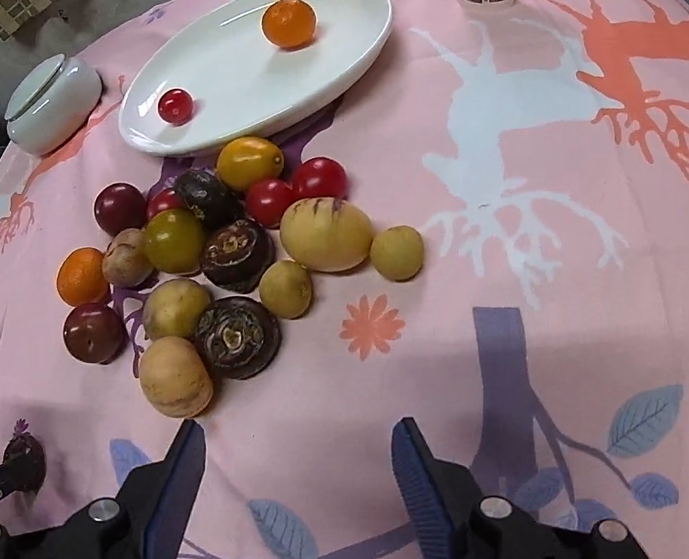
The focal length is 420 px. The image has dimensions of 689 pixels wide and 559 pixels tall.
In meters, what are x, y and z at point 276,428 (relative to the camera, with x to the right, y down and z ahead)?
(-0.033, 0.073, 0.193)

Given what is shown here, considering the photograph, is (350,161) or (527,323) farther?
(350,161)

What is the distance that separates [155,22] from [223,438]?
571mm

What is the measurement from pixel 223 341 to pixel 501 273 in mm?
142

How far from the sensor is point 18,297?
1.009ft

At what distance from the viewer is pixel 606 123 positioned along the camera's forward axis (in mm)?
207

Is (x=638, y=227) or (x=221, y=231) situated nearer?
(x=638, y=227)

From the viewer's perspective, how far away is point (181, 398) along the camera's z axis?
0.18m

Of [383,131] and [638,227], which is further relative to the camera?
[383,131]

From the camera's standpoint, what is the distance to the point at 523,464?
0.16 meters

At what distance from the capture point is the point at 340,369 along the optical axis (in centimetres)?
19.9

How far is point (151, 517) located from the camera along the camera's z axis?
0.07 m

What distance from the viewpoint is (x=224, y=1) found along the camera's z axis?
1.416ft

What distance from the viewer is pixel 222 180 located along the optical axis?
0.25m

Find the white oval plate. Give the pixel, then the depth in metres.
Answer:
[238,61], 0.349 metres

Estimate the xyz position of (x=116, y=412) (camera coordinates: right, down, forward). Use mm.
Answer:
(-142, 82, 224)

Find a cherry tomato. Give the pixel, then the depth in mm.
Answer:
[176, 107], 309 mm

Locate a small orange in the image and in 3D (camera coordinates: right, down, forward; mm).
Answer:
[287,23], at (-42, -221, 308)

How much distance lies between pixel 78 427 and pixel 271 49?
0.35m

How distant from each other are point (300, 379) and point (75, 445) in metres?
0.17
